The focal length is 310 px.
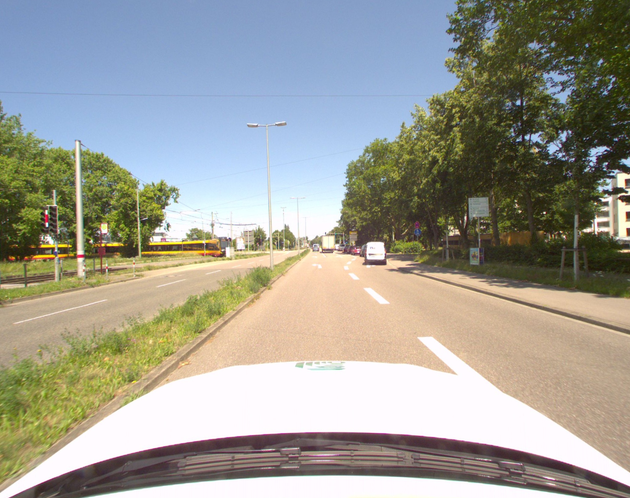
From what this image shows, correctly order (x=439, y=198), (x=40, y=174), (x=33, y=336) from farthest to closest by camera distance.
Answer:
1. (x=40, y=174)
2. (x=439, y=198)
3. (x=33, y=336)

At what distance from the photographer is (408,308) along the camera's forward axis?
299 inches

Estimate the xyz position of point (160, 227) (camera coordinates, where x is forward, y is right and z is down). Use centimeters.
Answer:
(5435, -2707, -371)

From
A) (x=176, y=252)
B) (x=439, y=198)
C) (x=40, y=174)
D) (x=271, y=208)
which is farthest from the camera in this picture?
(x=176, y=252)

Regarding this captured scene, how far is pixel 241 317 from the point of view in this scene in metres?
6.79

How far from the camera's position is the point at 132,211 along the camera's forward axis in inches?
1916

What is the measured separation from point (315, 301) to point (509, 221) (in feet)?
196

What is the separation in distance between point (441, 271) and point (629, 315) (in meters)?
10.6

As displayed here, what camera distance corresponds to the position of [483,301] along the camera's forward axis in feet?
27.5

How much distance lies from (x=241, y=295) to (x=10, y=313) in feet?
22.0

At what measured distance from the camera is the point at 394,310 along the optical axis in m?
7.35

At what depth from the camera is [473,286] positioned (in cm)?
1058

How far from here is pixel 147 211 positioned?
156 feet

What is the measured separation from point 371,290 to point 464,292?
2986 mm

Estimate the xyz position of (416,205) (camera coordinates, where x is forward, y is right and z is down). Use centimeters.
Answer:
(3350, 1101, -463)

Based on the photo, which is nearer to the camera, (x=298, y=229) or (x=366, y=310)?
(x=366, y=310)

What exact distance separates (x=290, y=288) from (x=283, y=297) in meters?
1.87

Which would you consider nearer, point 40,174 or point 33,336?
point 33,336

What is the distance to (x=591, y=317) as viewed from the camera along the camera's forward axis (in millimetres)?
5958

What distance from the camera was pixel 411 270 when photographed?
57.5 feet

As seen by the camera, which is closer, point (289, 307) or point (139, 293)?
point (289, 307)

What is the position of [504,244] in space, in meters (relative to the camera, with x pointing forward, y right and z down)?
(23.07, 14.15, -0.34)

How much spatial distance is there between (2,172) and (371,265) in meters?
46.1
